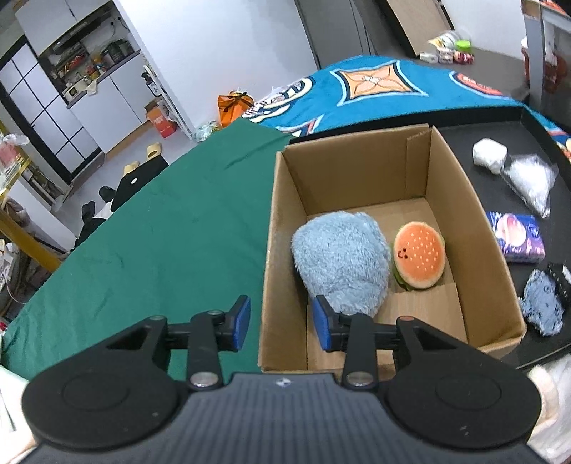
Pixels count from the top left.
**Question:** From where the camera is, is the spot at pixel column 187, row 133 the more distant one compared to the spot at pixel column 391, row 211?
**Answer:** Yes.

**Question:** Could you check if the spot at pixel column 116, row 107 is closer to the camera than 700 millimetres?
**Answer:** No.

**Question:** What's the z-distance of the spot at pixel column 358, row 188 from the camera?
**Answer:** ~258 millimetres.

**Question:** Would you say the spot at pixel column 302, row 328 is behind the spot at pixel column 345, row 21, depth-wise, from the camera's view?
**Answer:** No.

